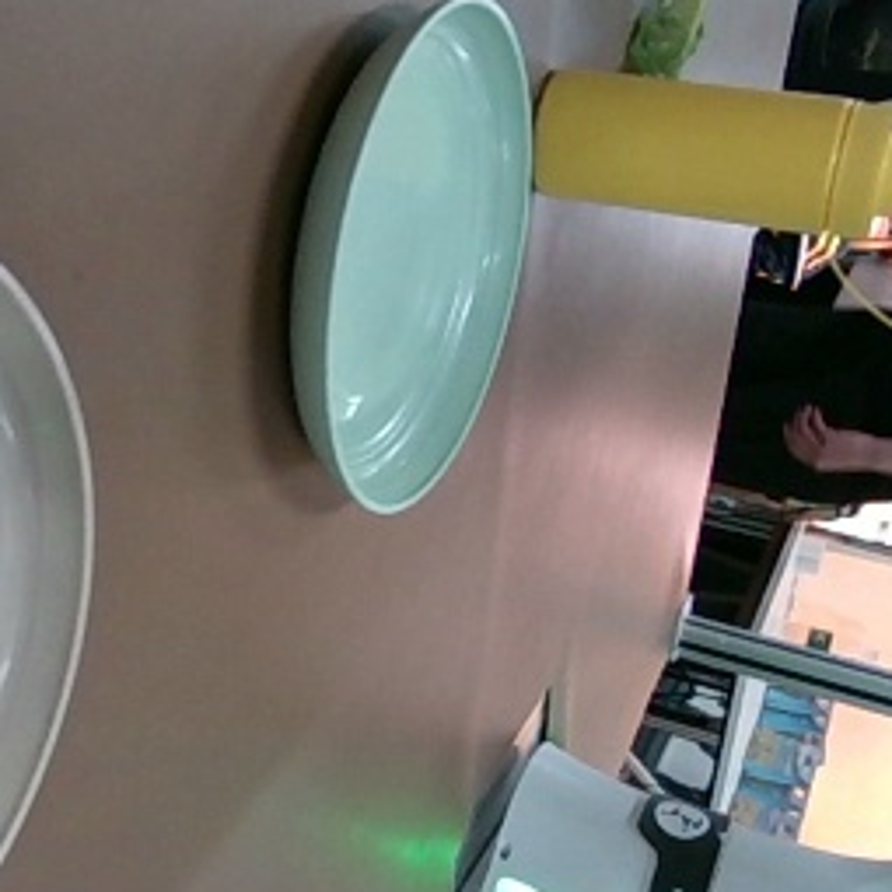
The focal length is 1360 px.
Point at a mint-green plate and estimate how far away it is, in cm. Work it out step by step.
Location: (418, 204)
Endpoints: (367, 510), (452, 3)
Size in the image = √((452 - 367)² + (510 - 3)²) = 514 px
Actual size ≈ 19.3 cm
Distance from the camera = focal length · actual size / size in the image = 1360 · 19.3 / 514 = 51.1 cm
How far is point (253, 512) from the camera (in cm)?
49.4
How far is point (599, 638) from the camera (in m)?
1.164
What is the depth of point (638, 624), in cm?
133.6
